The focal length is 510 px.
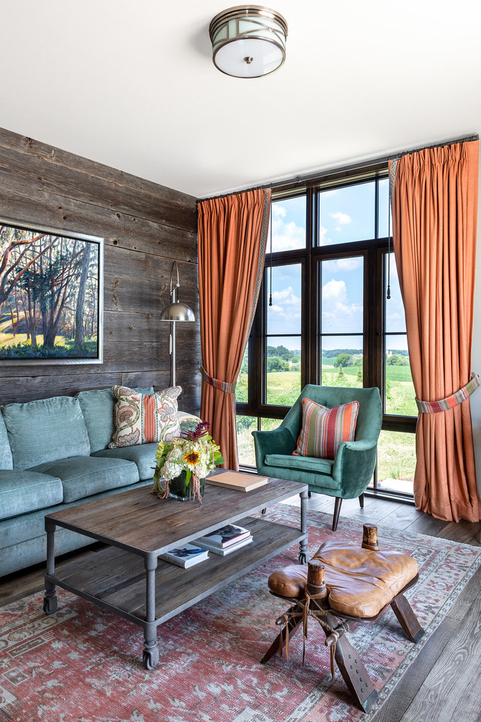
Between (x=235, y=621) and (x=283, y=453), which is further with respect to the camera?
(x=283, y=453)

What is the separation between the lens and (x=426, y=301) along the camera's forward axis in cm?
359

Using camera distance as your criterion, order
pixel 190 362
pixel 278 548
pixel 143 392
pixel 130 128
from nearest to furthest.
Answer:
pixel 278 548
pixel 130 128
pixel 143 392
pixel 190 362

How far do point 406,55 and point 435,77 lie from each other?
31cm

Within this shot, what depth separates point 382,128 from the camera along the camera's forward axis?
347 centimetres

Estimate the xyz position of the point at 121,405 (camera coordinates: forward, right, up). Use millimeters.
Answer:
(3812, -899, -333)

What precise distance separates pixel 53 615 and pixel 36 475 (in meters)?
0.84

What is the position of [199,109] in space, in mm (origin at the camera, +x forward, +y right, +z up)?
(3215, -262, 1602)

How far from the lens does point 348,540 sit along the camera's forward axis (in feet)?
10.1

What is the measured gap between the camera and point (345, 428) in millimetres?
3523

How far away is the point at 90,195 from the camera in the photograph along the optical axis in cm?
405

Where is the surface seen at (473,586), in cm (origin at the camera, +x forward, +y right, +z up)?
(251, 116, -112)

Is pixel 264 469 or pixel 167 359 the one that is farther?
pixel 167 359

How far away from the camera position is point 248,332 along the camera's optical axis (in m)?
4.61

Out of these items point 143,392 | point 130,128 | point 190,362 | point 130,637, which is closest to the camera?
point 130,637

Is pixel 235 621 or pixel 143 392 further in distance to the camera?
pixel 143 392

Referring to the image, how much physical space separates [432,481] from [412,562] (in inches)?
68.1

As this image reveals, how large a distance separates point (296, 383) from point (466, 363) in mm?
1518

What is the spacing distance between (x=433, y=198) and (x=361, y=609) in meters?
2.96

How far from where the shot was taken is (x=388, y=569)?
189 cm

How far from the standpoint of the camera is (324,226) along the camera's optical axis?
4.40 metres

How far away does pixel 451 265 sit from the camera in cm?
352

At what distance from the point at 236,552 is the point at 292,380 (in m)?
2.36
